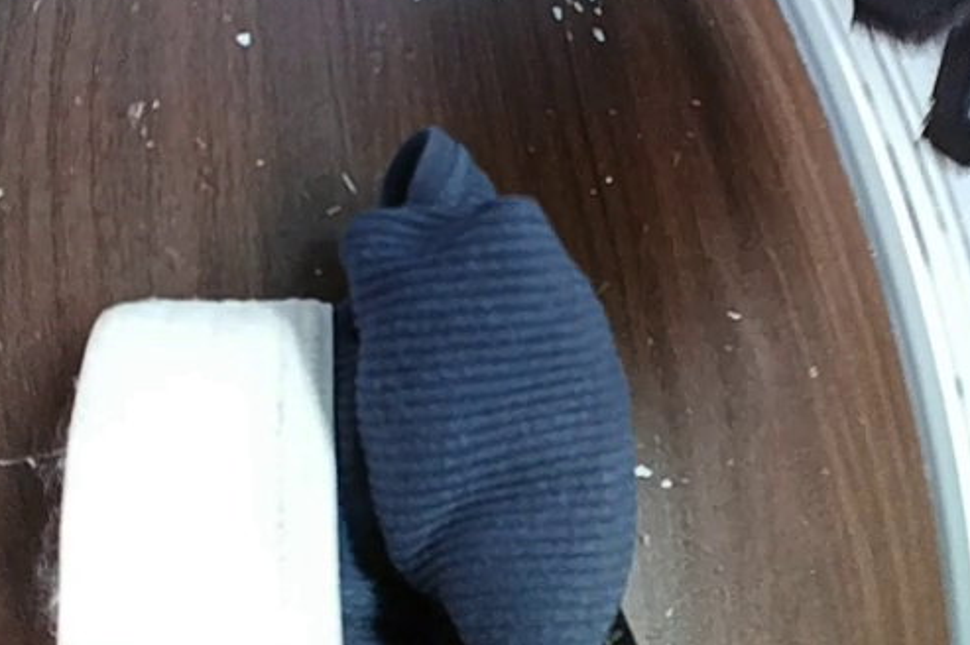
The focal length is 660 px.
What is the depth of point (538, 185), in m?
0.15
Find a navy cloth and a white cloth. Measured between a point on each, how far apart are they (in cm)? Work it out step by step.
Navy cloth: pixel (486, 445), depth ≈ 7.6 cm
White cloth: pixel (199, 573), depth ≈ 6.7 cm
Offset in the image plane ≈ 3.8 cm
Depth offset = 7.6 − 6.7 = 0.9 cm
Distance = √(offset in the image plane² + depth offset²) = √(3.8² + 0.9²) = 3.9 cm
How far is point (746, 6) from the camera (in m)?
0.22
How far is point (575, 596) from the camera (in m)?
0.07
